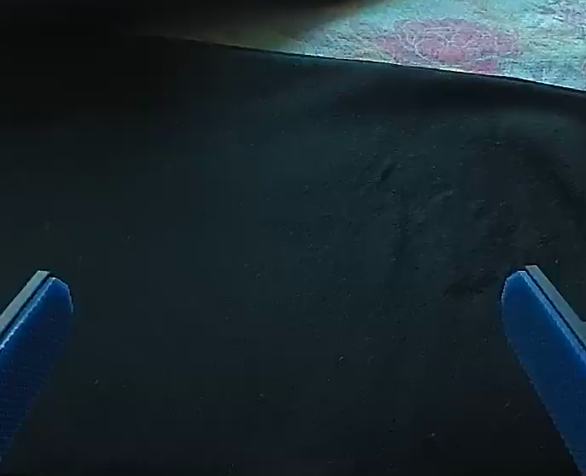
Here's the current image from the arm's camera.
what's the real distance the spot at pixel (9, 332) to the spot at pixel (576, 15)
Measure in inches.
11.6 inches
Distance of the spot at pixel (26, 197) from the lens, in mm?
178 millimeters
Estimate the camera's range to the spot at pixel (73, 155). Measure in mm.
190 millimeters
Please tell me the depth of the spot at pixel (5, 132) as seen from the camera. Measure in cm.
20.0 centimeters
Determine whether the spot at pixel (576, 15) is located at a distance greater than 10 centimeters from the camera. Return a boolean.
True
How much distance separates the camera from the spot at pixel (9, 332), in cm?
8.9 centimeters
